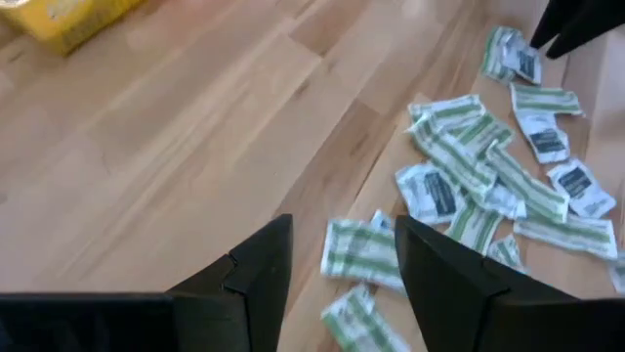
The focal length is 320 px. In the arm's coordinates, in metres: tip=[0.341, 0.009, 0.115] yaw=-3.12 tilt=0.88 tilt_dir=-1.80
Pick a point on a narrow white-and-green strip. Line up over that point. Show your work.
Narrow white-and-green strip: at (545, 200)
Going straight down, the gripper lands at: (284, 286)
Gap right in the picture ≈ 0.224 m
Gap up in the picture ≈ 0.076 m
Picture right, in the arm's axes = (cos(yaw), sin(yaw)) = (cos(-3.12), sin(-3.12)) = (-1.000, -0.022)
Picture up, in the arm's axes = (-sin(yaw), cos(yaw)) = (0.022, -1.000)
Move = gap right × picture right + gap up × picture up = 0.224 × (-1.000, -0.022) + 0.076 × (0.022, -1.000) = (-0.222, -0.081) m
Goal = tip + move = (0.341, 0.009) + (-0.222, -0.081) = (0.119, -0.072) m
Length of the move = √((-0.222)² + (-0.081)²) = 0.236 m
Lined up before the move (within 0.02 m)? 0.236 ≥ 0.02, so no
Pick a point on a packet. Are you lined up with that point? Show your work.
Packet: at (573, 181)
Going straight down, the gripper lands at: (284, 286)
Gap right in the picture ≈ 0.265 m
Gap up in the picture ≈ 0.099 m
Picture right, in the arm's axes = (cos(yaw), sin(yaw)) = (cos(-3.12), sin(-3.12)) = (-1.000, -0.022)
Picture up, in the arm's axes = (-sin(yaw), cos(yaw)) = (0.022, -1.000)
Move = gap right × picture right + gap up × picture up = 0.265 × (-1.000, -0.022) + 0.099 × (0.022, -1.000) = (-0.263, -0.105) m
Goal = tip + move = (0.341, 0.009) + (-0.263, -0.105) = (0.078, -0.096) m
Length of the move = √((-0.263)² + (-0.105)²) = 0.283 m
Lined up (within 0.02 m)? 0.283 ≥ 0.02, so no
